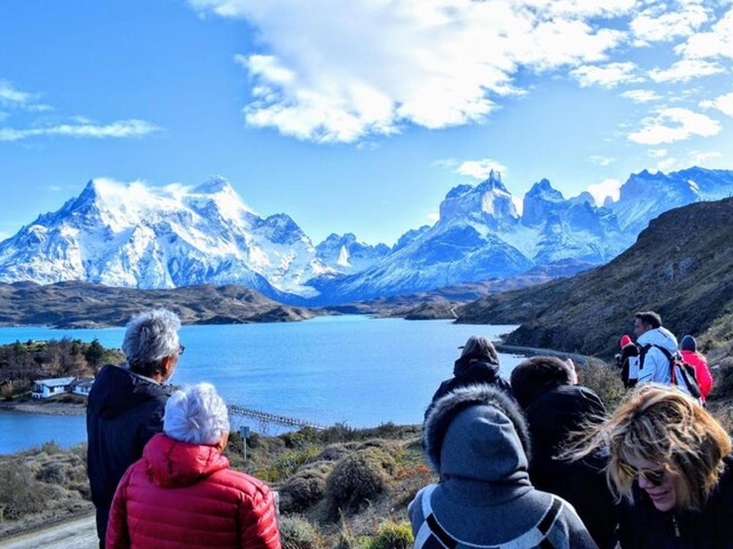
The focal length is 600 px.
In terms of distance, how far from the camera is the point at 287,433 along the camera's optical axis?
27.9 meters

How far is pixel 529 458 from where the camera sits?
7.95 ft

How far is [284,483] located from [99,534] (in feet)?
32.0

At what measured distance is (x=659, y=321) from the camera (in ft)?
18.8

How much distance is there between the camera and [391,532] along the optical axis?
6368mm

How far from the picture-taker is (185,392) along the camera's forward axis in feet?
8.16

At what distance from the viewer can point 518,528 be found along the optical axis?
1.86 m

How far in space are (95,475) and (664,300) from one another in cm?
5055

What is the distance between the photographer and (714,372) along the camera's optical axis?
11.3 metres

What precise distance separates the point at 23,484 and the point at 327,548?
38.8 ft

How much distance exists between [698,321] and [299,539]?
3631cm

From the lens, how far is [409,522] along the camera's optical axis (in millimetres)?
7291

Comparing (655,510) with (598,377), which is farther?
(598,377)

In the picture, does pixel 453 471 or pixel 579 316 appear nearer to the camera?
pixel 453 471

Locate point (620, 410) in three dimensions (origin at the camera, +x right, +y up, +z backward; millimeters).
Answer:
(873, -468, -2067)

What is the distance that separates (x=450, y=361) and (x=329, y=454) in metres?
44.0

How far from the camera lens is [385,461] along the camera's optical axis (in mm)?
12347

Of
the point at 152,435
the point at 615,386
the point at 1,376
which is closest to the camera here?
the point at 152,435

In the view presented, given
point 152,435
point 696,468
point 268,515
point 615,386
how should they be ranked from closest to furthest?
1. point 696,468
2. point 268,515
3. point 152,435
4. point 615,386

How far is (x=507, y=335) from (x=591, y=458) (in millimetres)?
77941

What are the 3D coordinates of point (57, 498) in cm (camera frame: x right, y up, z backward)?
(-818, -594, -1609)

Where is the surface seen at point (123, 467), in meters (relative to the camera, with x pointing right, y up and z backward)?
(-1.23, -0.98, -3.07)
